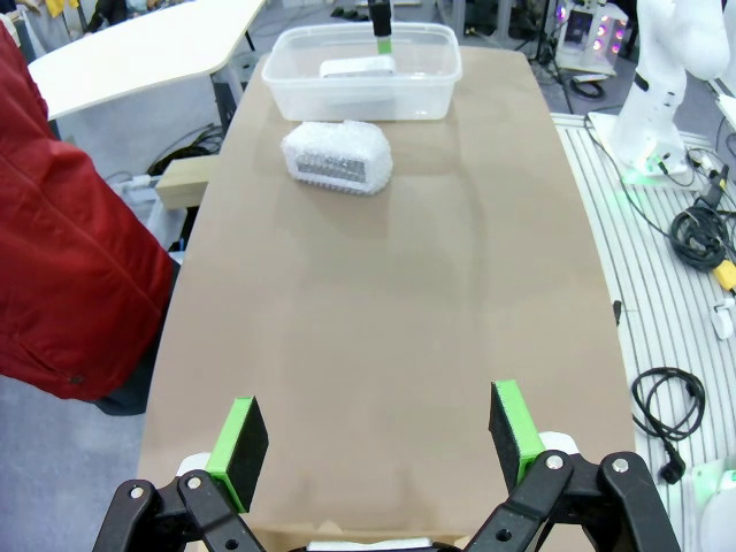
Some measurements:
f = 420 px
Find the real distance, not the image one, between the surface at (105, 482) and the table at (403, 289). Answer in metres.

1.514

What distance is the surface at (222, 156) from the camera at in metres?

0.671

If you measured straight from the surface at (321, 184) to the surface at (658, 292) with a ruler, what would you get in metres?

0.626

